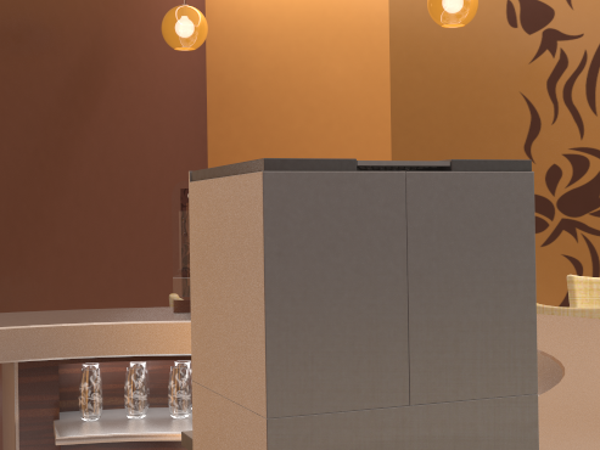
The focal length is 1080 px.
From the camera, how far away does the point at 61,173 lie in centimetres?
663

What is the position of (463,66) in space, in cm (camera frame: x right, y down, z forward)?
(115, -112, 756)

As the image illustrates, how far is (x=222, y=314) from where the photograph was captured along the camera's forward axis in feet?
3.41

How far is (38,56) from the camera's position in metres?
6.40

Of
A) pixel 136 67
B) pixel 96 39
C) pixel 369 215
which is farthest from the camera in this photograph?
pixel 136 67

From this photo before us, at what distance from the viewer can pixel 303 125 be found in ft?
26.5

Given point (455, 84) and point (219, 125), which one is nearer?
point (455, 84)

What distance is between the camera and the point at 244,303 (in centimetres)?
97

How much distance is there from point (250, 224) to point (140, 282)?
6.67 metres

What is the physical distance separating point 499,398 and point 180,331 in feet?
7.23

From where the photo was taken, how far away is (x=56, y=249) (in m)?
6.57

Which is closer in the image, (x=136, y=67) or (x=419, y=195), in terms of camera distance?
(x=419, y=195)

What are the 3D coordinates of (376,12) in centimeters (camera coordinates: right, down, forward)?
(56, -155, 783)

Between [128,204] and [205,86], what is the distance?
1446 mm

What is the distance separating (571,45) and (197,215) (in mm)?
6543

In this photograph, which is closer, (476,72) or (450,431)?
(450,431)

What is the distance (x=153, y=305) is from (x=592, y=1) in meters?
3.68

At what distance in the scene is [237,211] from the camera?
3.23 ft

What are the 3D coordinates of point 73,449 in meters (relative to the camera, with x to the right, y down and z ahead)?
(-0.60, 0.60, 2.91)

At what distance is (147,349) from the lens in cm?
314

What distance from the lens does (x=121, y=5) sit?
24.0ft

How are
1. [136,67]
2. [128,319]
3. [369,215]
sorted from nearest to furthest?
[369,215] → [128,319] → [136,67]

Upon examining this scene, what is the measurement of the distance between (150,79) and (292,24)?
3.92 feet
